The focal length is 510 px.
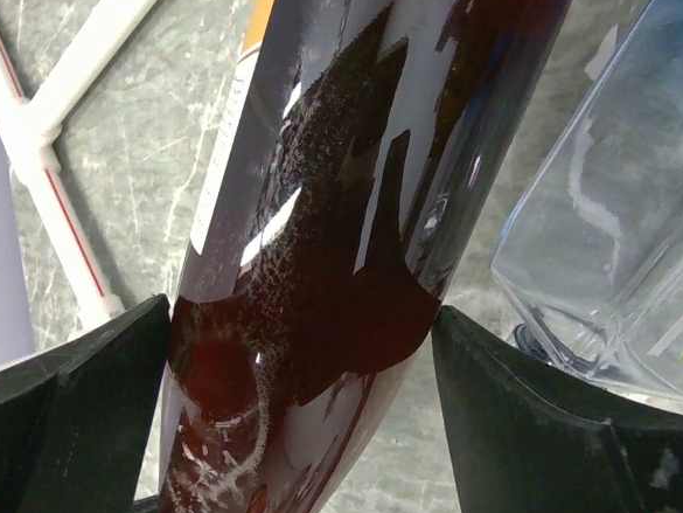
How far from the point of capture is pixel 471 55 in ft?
0.320

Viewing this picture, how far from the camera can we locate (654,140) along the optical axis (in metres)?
0.131

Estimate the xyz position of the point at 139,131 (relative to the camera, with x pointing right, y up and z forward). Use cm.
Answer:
(-14.8, 9.2, 36.3)

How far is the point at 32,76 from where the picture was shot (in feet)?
1.371

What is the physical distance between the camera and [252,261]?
10.7cm

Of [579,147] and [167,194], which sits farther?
[167,194]

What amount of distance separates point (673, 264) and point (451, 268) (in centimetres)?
5.2

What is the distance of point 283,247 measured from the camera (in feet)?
0.344

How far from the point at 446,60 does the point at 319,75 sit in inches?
0.96

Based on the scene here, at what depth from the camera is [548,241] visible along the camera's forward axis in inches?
6.15

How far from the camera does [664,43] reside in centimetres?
13.3

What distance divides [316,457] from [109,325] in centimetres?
6.0

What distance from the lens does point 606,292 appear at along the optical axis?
5.38 inches

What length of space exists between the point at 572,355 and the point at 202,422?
10.5 cm

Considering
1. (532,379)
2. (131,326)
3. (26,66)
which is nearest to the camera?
(532,379)

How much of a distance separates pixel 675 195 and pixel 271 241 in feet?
0.322

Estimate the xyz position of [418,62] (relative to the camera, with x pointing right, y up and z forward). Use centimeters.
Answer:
(1.4, 3.7, 9.5)

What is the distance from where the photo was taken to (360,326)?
11.5 centimetres

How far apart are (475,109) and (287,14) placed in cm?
4.2

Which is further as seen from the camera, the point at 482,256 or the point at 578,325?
the point at 482,256

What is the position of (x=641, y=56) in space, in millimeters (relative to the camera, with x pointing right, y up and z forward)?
(81, 54, 138)

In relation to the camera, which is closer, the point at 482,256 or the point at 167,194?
the point at 482,256

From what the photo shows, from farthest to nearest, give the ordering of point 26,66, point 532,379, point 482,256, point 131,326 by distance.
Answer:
point 26,66, point 482,256, point 131,326, point 532,379
